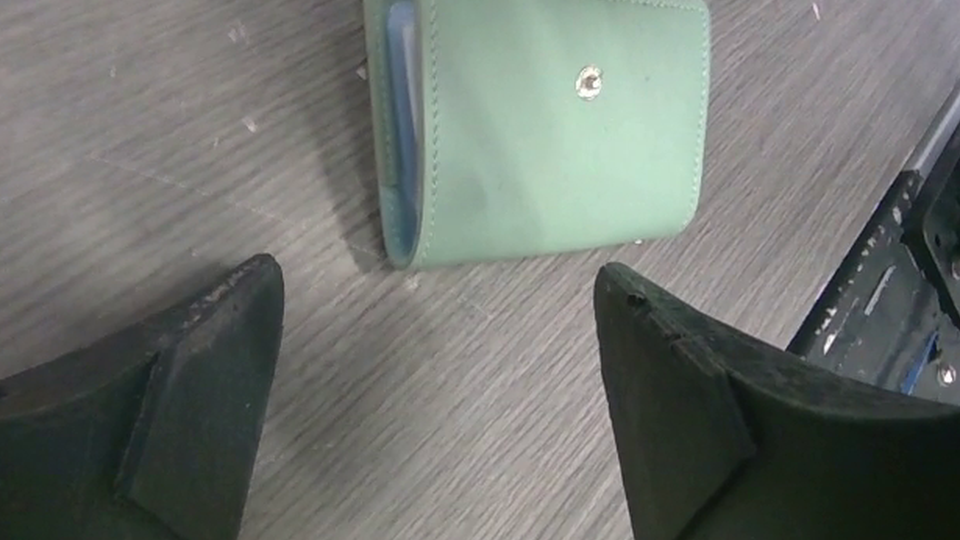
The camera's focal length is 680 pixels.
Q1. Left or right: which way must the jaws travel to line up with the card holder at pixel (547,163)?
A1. The card holder at pixel (547,163)? right.

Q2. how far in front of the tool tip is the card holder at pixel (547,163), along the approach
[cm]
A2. About 3.4 cm.

